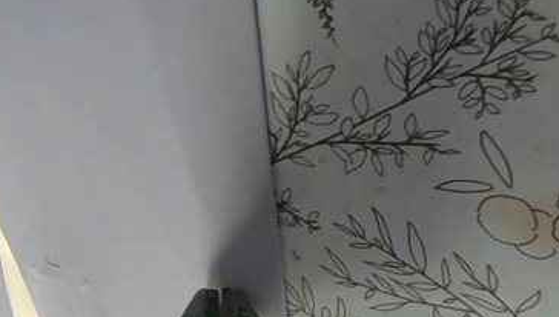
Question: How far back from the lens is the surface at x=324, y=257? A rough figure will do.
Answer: 5 inches

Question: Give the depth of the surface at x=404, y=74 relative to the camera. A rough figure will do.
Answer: 4 inches

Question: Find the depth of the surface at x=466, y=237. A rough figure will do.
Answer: 4 inches

